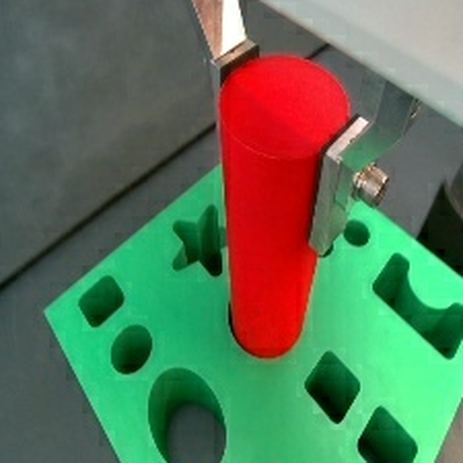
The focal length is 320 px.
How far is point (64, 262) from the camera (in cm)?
30.5
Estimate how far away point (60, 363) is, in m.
0.26
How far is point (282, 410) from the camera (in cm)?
19.3
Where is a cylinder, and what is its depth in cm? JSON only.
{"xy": [278, 114], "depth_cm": 11.8}
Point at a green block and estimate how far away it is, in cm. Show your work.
Location: (359, 414)
Edges: (81, 282), (444, 439)
Apparent size = sqrt((444 - 81)^2 + (439 - 282)^2) = 395 px
Actual size: about 25.1 cm
Depth = focal length * actual size / apparent size = 320 * 25.1 / 395 = 20.3 cm
